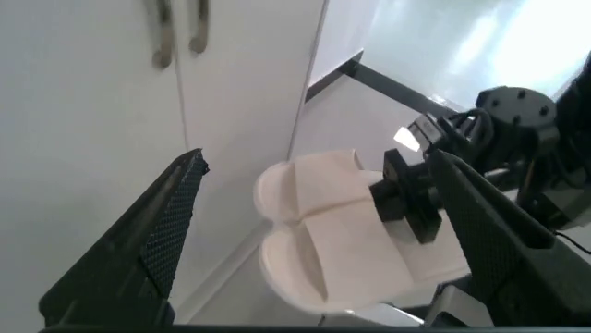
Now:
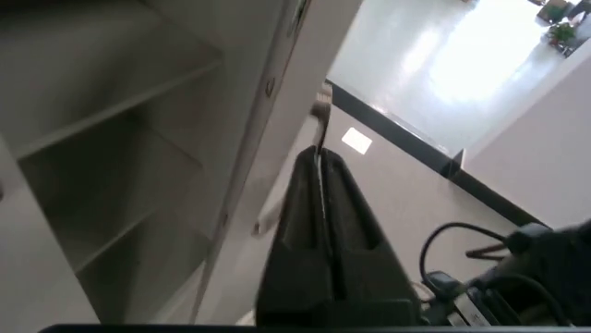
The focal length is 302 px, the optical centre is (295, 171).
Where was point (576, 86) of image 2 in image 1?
out of view
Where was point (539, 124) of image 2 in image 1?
out of view
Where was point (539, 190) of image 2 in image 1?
out of view
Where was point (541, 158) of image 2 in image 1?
out of view
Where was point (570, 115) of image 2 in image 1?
out of view
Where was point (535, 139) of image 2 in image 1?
out of view
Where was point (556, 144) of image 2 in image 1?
out of view
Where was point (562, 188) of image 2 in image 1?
out of view
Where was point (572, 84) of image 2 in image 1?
out of view
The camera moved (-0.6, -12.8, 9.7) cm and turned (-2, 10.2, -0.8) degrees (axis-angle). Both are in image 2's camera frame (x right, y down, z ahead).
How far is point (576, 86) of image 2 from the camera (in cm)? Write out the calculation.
In image 1: out of view, so can't triangulate
Depth by eye ≈ 86.9 cm
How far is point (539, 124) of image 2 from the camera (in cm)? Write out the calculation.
In image 1: out of view, so can't triangulate
Depth by eye ≈ 95.6 cm
